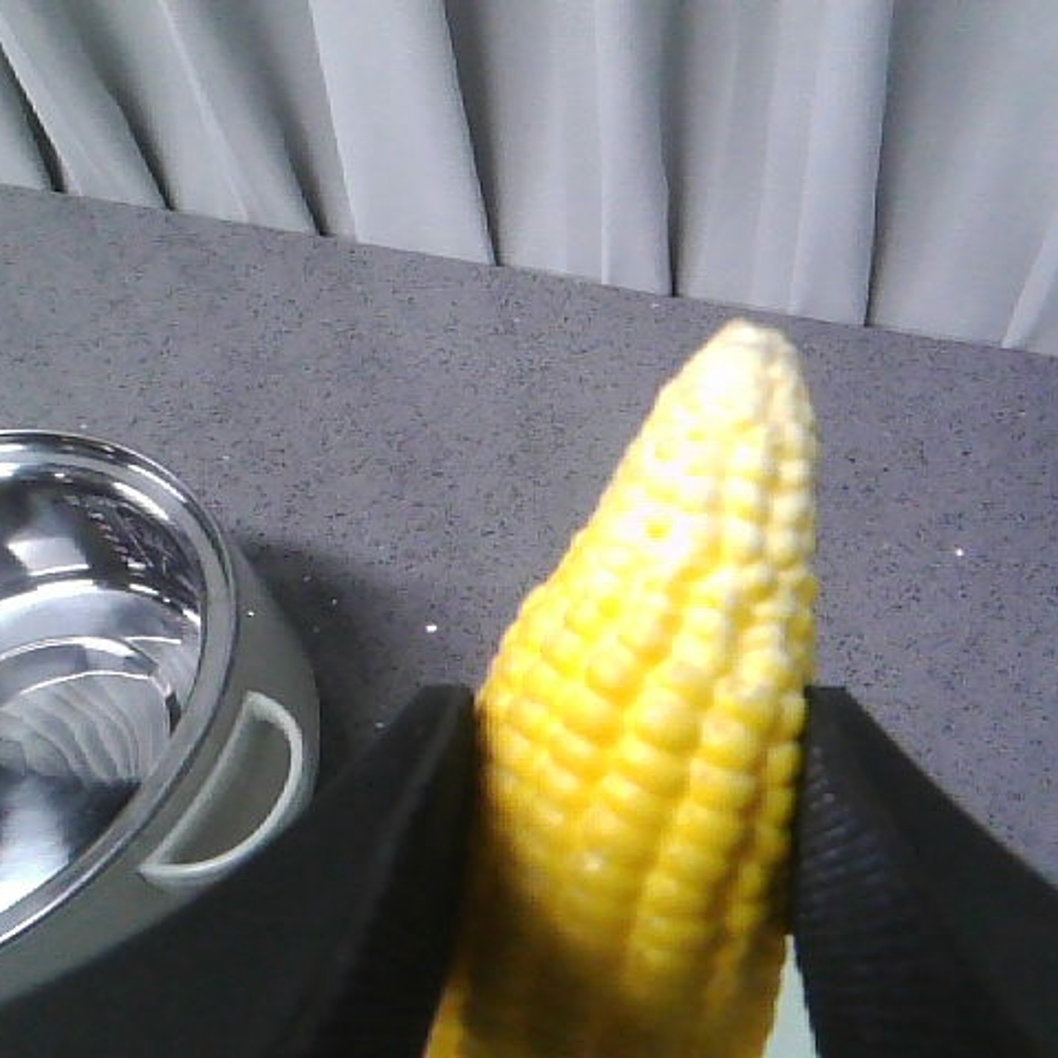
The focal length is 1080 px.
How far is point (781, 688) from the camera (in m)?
0.109
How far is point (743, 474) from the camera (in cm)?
11.2
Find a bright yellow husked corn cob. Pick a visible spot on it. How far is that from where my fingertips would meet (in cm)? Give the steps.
Where the fingertips would meet: pixel (640, 766), depth ≈ 12.0 cm
Bright yellow husked corn cob: pixel (640, 699), depth ≈ 10.6 cm
Forward = object depth − fingertip depth = 10.6 − 12.0 = -1.4 cm
Right of the fingertips ≈ 0.0 cm
Down from the fingertips ≈ -1.0 cm
Straight-line distance = √(forward² + right² + down²) = √((-1.4)² + 0.0² + (-1.0)²) = 1.7 cm
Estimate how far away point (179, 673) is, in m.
0.506
